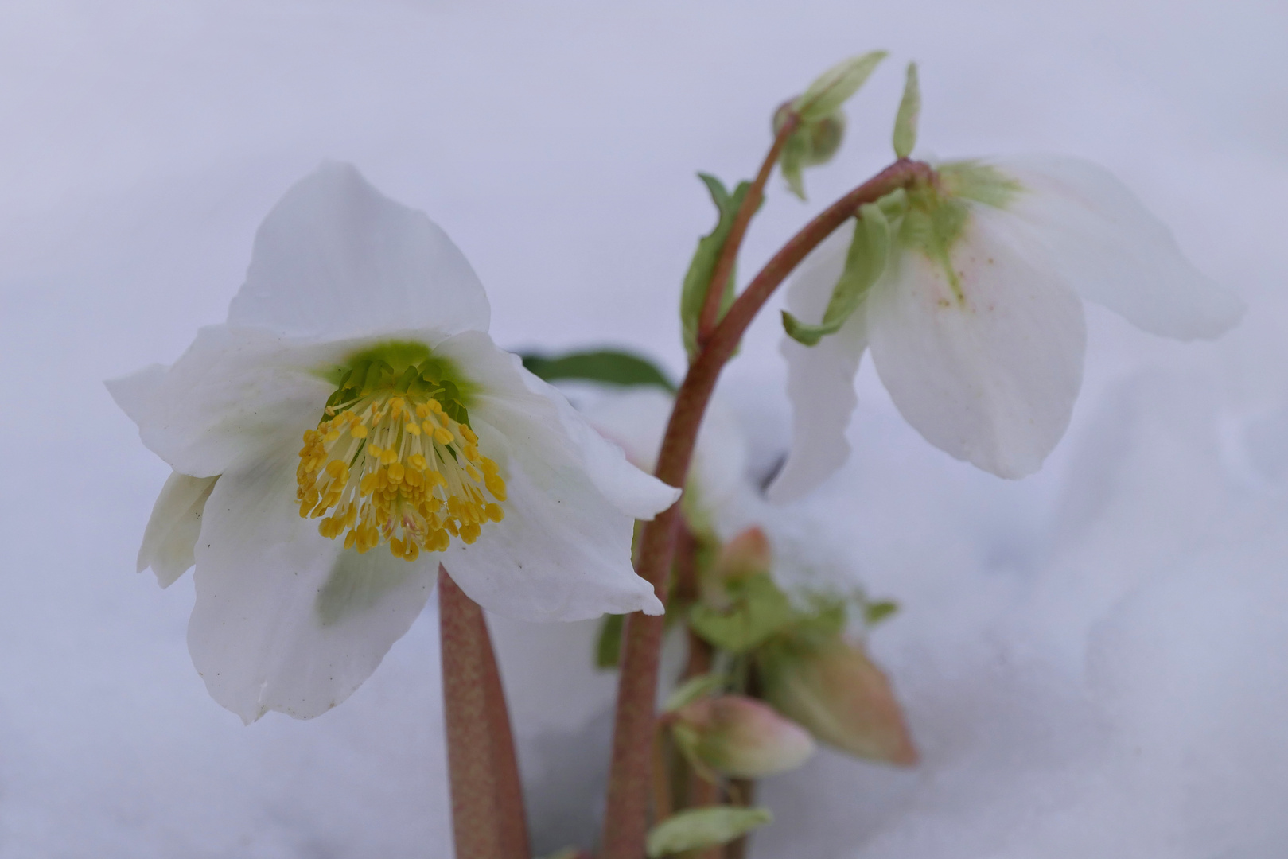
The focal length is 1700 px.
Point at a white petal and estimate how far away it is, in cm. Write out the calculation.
Location: (549, 500)
Opposite edges: (484, 335), (590, 616)
Apparent span = √((590 − 484)² + (616 − 335)²) = 300 px
True span ≈ 3.3 cm
Distance from the camera = focal length × true span ÷ apparent span = 1700 × 3.3 ÷ 300 = 18.7 cm
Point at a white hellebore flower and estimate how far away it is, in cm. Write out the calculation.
Location: (367, 457)
Opposite edges: (236, 299), (530, 619)
Apparent span = √((530 − 236)² + (619 − 299)²) = 435 px
True span ≈ 4.8 cm
Distance from the camera = focal length × true span ÷ apparent span = 1700 × 4.8 ÷ 435 = 18.8 cm
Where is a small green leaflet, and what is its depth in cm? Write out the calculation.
Location: (709, 260)
Opposite edges: (689, 359), (740, 182)
Apparent span = √((740 − 689)² + (359 − 182)²) = 184 px
True span ≈ 2.3 cm
Distance from the camera = focal length × true span ÷ apparent span = 1700 × 2.3 ÷ 184 = 21.2 cm
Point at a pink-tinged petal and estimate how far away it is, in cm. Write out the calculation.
Location: (980, 347)
Opposite edges: (970, 210), (1019, 476)
Apparent span = √((1019 − 970)² + (476 − 210)²) = 270 px
True span ≈ 3.2 cm
Distance from the camera = focal length × true span ÷ apparent span = 1700 × 3.2 ÷ 270 = 20.1 cm
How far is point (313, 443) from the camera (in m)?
0.188
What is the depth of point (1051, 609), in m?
0.273
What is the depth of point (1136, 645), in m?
0.246
